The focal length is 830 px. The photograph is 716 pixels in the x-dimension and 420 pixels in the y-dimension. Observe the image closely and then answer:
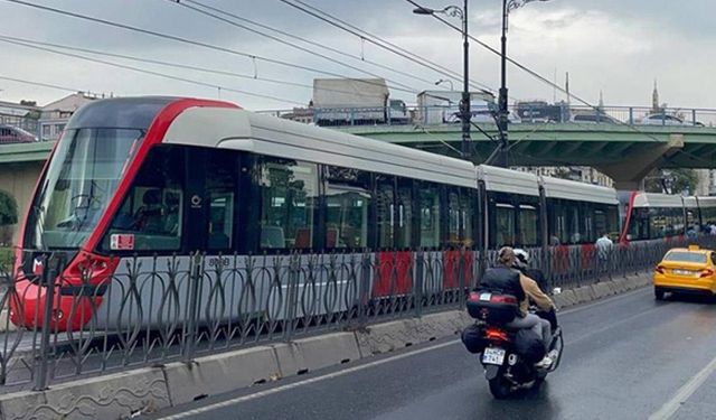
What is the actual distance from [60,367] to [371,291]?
19.3ft

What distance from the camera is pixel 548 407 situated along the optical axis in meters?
8.42

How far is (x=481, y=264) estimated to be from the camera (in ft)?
54.6

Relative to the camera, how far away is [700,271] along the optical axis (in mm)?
21812

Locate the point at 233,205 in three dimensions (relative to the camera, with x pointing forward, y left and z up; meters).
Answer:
(12.05, 1.82, 0.07)

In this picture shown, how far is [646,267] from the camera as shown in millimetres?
29750

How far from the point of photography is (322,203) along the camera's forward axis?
14.1m

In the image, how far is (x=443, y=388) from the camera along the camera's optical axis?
945cm

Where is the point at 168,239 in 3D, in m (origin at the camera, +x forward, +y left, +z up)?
(11.18, 2.56, -0.39)

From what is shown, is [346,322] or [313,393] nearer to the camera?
[313,393]

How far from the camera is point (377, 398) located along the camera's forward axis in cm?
886

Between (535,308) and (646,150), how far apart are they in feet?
122

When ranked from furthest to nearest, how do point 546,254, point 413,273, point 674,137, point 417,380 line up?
point 674,137
point 546,254
point 413,273
point 417,380

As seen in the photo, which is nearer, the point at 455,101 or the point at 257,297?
the point at 257,297

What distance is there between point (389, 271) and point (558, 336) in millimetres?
3872

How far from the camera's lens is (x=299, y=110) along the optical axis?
118 feet

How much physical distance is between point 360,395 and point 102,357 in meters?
2.76

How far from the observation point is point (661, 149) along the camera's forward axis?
4262 cm

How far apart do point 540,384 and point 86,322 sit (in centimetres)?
510

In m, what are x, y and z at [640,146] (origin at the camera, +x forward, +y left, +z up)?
(43.16, -14.74, 3.33)

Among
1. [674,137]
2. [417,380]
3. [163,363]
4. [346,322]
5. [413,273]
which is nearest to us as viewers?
[163,363]

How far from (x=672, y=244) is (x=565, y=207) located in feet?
32.2
